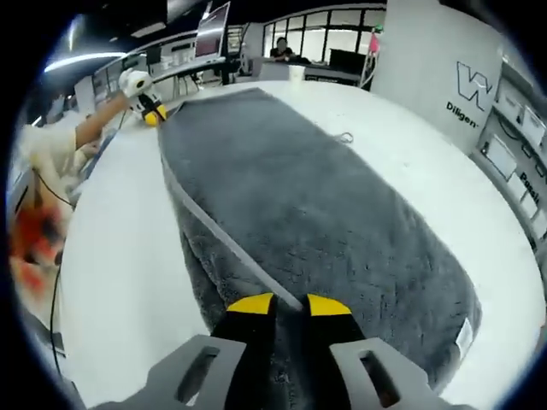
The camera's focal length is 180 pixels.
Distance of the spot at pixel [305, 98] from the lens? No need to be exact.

Approx. 46 centimeters

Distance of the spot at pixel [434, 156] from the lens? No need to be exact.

Approx. 32 centimeters

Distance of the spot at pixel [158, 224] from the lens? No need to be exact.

Approx. 16 centimeters

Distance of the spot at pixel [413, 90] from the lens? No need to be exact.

Approx. 147 centimeters

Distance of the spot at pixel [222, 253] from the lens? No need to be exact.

Approx. 13 centimeters

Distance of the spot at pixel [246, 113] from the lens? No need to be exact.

Approx. 33 centimeters

